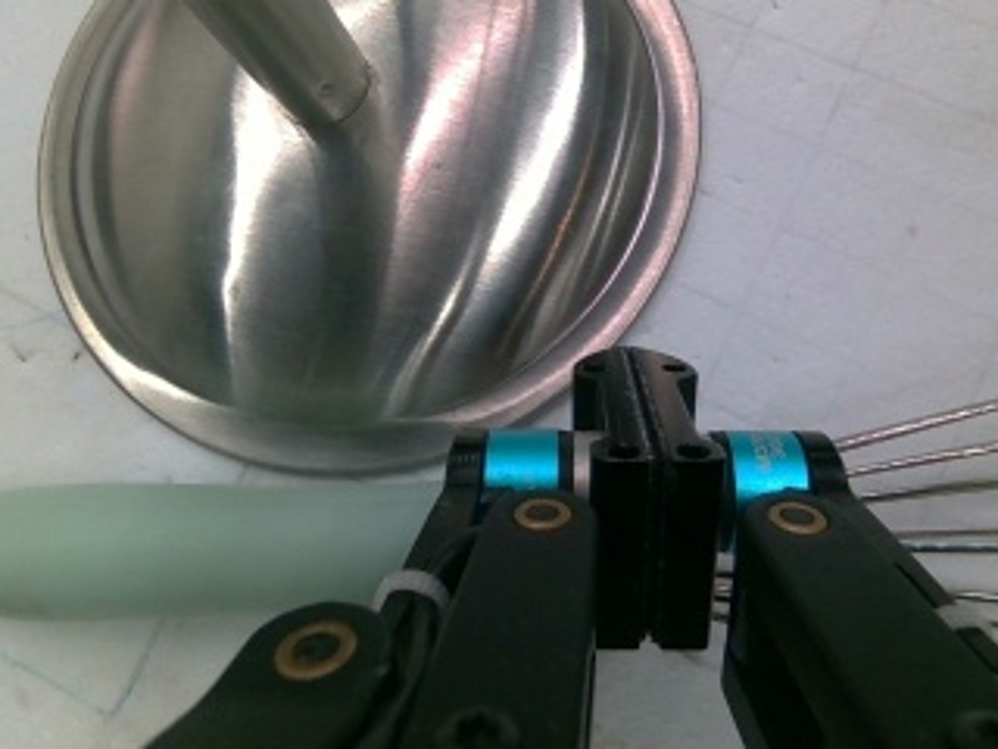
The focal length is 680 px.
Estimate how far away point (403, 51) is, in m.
0.143
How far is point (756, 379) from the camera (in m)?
0.134
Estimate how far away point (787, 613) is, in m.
0.060
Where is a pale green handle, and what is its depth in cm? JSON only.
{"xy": [135, 547], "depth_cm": 13.2}
